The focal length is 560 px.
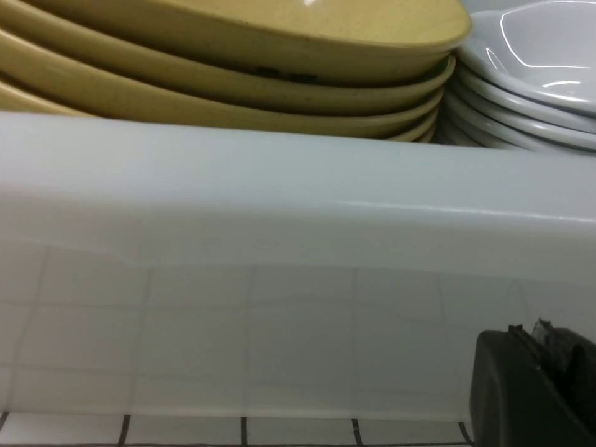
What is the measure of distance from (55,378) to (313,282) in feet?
0.332

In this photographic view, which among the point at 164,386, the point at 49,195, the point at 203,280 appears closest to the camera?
the point at 49,195

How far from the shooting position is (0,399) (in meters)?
0.201

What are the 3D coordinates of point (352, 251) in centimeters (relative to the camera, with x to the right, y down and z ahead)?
(1.3, 0.7, 13.2)

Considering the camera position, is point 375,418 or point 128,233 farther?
point 375,418

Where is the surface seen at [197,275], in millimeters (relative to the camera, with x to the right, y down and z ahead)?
(-26, 14, 148)

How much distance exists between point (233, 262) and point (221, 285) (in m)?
0.019

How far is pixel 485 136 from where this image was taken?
0.233 m

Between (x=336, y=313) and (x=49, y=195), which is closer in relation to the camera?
(x=49, y=195)

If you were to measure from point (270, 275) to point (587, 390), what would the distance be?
0.079 metres

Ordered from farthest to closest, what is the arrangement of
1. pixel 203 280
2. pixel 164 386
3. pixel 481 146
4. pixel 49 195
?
pixel 481 146 > pixel 164 386 > pixel 203 280 > pixel 49 195

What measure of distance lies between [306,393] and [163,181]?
10.7 centimetres

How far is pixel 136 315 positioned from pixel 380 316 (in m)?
0.070

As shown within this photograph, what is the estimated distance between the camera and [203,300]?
0.157 meters

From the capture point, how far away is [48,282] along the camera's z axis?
15.2 cm

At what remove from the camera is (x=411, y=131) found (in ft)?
0.713

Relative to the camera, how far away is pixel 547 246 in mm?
131

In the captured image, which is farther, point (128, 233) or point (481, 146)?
point (481, 146)

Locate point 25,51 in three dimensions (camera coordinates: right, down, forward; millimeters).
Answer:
(-78, -49, 164)

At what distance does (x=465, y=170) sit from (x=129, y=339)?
11.0 centimetres

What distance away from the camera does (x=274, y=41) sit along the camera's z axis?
0.557 feet

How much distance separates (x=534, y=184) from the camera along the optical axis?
0.137 meters

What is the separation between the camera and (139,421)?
0.212 m
